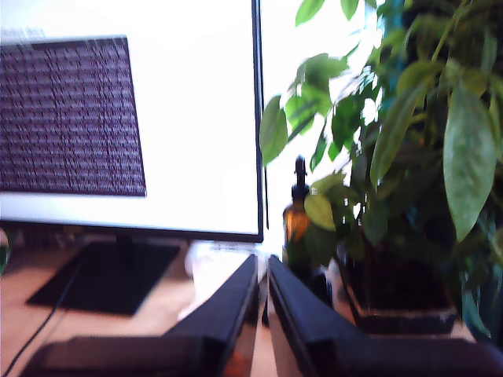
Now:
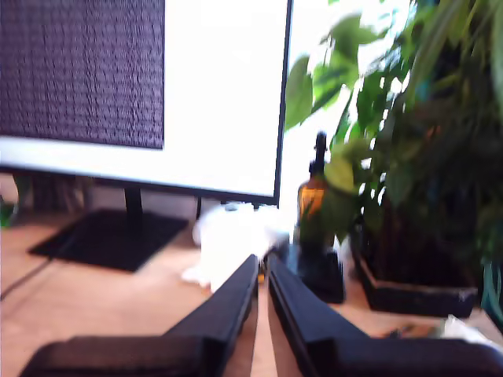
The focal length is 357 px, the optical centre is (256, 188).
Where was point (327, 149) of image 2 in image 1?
[307, 173]
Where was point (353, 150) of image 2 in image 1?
[330, 188]
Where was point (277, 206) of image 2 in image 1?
[261, 244]
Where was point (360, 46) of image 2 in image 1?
[330, 79]
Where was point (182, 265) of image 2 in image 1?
[178, 302]
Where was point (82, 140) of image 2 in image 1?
[63, 192]
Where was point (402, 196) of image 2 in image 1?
[379, 235]
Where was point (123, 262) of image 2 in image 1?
[121, 306]
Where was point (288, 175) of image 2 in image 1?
[273, 195]
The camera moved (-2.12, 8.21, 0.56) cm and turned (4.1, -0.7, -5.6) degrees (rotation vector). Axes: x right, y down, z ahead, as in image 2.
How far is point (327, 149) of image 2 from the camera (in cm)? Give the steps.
In image 1: (307, 173)
Lens distortion: small
Corrected for the turn = (307, 173) rotated by (-4.1, 0.7, 5.6) degrees = (311, 204)
Disparity in y = 204 - 149 = 55 px
Pixels from centre = 204 - 188 = 16 px
Depth = (focal length * move down - pixels from centre * move ahead) / disparity = (357 * 8.21 - 16 * 0.56) / 55 = (2930.97 - 8.96) / 55 = 2922.01 / 55 = 53.1 cm
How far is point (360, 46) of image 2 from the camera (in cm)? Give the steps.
In image 1: (330, 79)
Lens distortion: small
Corrected for the turn = (330, 79) rotated by (-4.1, 0.7, 5.6) degrees = (342, 114)
Disparity in y = 114 - 46 = 68 px
Pixels from centre = 114 - 188 = -74 px
Depth = (focal length * move down - pixels from centre * move ahead) / disparity = (357 * 8.21 - (-74) * 0.56) / 68 = (2930.97 - (-41.44)) / 68 = 2972.41 / 68 = 43.7 cm
